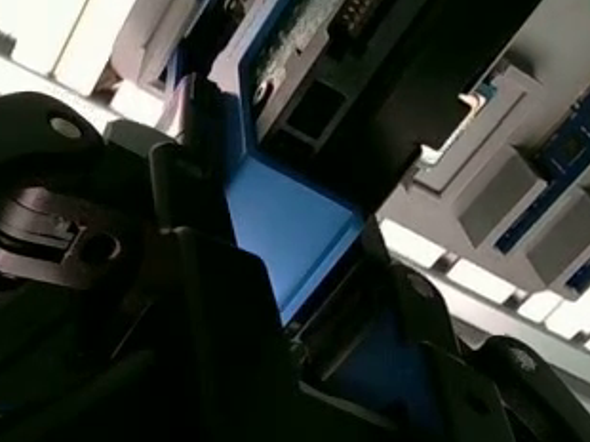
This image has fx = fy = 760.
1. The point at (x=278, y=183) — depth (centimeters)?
11.8 centimeters
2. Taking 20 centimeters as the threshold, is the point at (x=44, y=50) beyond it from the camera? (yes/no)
yes
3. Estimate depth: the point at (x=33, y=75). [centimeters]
26.7 centimeters
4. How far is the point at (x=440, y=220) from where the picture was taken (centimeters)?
30.6 centimeters
